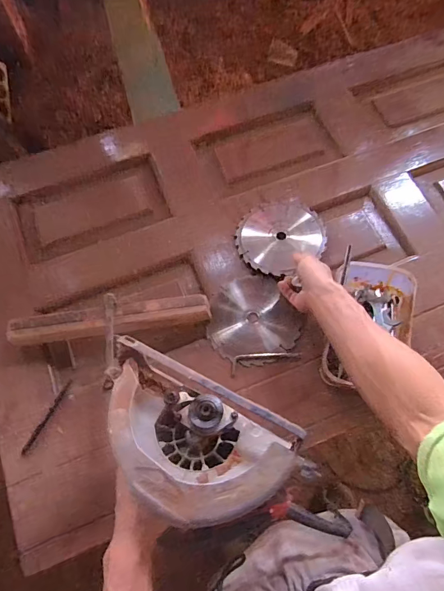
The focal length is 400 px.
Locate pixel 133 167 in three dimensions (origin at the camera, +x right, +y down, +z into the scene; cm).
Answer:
(-17.5, -25.7, 85.9)

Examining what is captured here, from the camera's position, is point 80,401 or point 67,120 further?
point 67,120

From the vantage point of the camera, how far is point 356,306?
0.522 m

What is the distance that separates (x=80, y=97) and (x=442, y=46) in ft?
3.058

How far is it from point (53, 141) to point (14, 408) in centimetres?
82.9

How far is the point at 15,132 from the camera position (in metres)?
1.201

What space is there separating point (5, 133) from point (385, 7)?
1.220m

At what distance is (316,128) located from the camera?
858 mm

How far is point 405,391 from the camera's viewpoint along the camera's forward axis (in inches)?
16.39

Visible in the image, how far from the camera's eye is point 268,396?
62.7 centimetres

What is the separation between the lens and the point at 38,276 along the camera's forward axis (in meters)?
0.756

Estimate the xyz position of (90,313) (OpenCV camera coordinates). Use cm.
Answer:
(-21.2, 3.3, 67.0)

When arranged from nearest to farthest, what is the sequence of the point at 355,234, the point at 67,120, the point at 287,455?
1. the point at 287,455
2. the point at 355,234
3. the point at 67,120

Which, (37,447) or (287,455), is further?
(37,447)

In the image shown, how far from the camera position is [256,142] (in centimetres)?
83.9

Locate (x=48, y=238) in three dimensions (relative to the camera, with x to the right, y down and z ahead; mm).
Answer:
(-328, -106, 810)

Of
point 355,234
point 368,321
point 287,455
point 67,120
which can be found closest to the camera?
point 287,455

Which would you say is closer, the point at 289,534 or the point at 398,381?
the point at 398,381

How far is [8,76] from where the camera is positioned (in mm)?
1185

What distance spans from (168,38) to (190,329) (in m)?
1.084

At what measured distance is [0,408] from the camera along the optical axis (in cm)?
65.0

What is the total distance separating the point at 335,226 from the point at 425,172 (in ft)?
0.723

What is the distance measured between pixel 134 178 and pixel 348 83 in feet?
1.750
